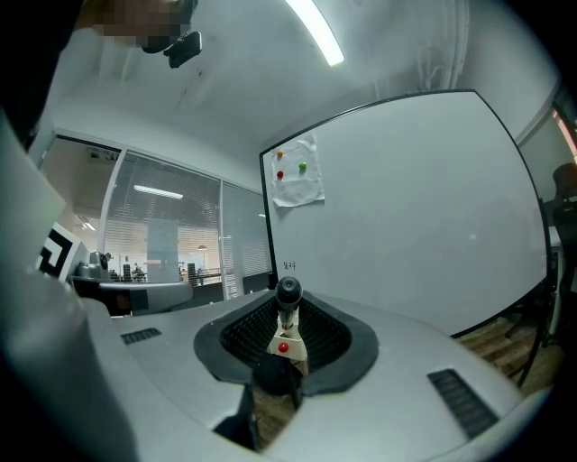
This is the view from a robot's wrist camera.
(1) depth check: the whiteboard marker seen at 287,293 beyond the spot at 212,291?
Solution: No.
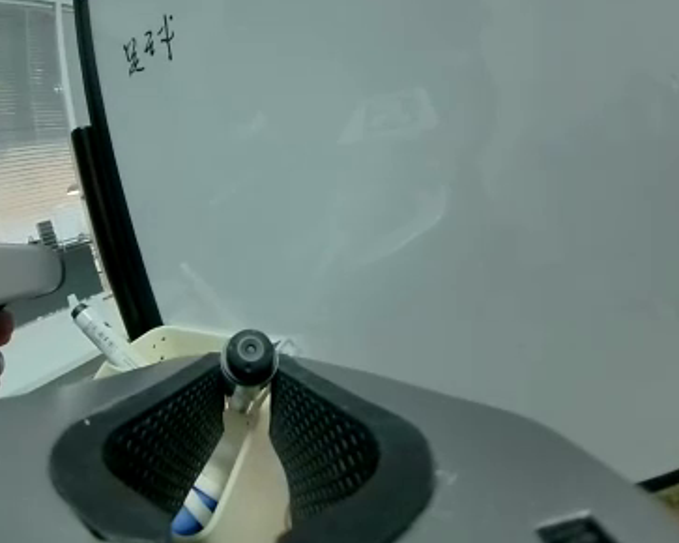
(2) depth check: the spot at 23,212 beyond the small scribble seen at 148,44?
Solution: Yes.
